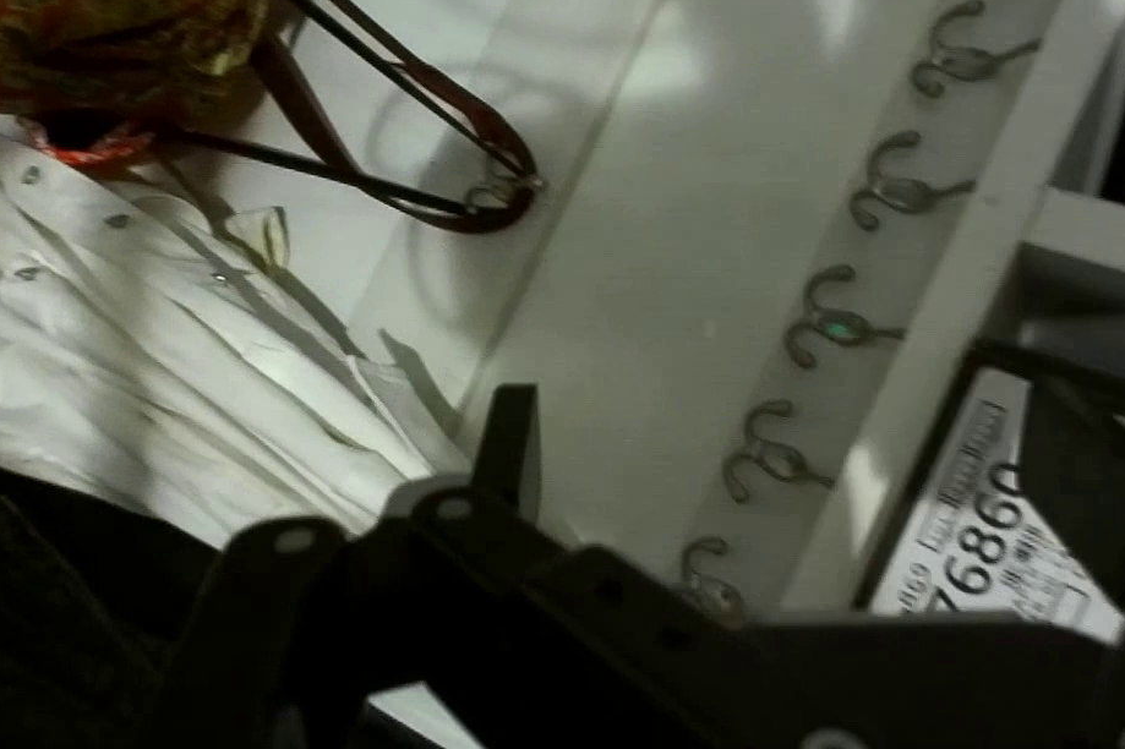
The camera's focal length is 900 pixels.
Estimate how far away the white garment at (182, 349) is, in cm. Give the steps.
Physical size: about 21.4 cm
Edge pixels: (126, 506), (222, 241)
Apparent size = sqrt((222 - 126)^2 + (506 - 241)^2) = 282 px
Depth = focal length * physical size / apparent size = 900 * 21.4 / 282 = 68.3 cm
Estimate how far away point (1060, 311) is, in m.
0.300
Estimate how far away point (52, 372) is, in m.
0.696
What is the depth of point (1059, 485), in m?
0.149
